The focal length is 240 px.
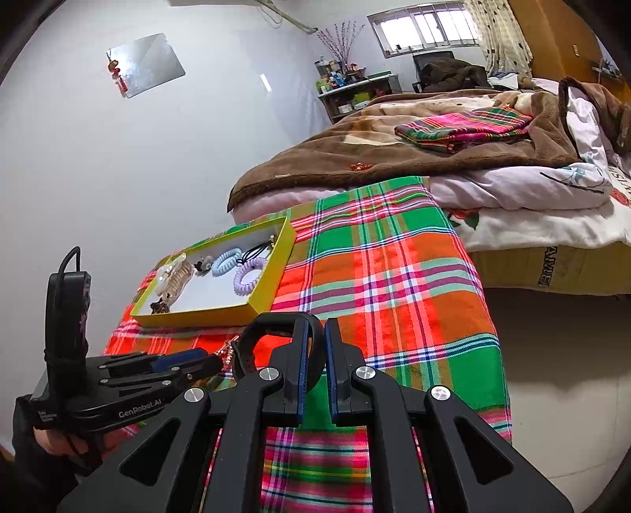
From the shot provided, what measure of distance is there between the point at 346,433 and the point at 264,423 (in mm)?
91

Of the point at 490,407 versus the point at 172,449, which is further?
the point at 490,407

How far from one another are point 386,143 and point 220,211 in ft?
3.152

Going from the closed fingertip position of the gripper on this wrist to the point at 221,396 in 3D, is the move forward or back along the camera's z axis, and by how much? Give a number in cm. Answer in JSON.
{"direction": "back", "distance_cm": 5.9}

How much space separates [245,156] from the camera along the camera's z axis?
4.417 ft

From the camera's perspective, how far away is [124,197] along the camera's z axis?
80.5cm

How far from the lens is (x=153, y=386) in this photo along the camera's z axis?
121 millimetres

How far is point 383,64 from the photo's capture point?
1751 millimetres

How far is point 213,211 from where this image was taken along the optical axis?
1218 millimetres

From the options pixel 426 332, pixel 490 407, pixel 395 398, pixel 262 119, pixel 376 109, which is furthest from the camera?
pixel 262 119

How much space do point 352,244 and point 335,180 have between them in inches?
10.78

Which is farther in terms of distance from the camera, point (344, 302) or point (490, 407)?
point (344, 302)

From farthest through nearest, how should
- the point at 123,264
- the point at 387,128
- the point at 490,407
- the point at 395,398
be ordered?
the point at 123,264 > the point at 387,128 > the point at 490,407 > the point at 395,398

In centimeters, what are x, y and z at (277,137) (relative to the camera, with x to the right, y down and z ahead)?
(-25.9, -91.3, 154.8)

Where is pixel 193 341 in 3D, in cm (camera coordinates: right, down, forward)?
(-14.1, 9.0, 25.1)

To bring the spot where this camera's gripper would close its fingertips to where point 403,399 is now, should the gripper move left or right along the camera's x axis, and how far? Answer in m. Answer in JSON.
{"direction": "right", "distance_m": 0.027}

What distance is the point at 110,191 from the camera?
740 mm

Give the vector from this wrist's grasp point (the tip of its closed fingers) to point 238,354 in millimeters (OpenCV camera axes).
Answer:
(-48, 20, 11)

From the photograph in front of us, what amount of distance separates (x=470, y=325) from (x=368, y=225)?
0.178 meters

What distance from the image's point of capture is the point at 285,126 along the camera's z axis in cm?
160.9

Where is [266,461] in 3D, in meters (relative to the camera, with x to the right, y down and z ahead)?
(-0.032, 0.137, 0.126)

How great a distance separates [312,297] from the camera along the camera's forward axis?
9.18 inches

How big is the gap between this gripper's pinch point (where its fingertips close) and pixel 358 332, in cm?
6.3

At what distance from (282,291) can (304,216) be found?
6.17 inches

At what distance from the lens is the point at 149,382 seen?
12.7cm

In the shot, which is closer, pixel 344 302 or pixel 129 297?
pixel 344 302

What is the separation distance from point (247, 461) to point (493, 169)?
508mm
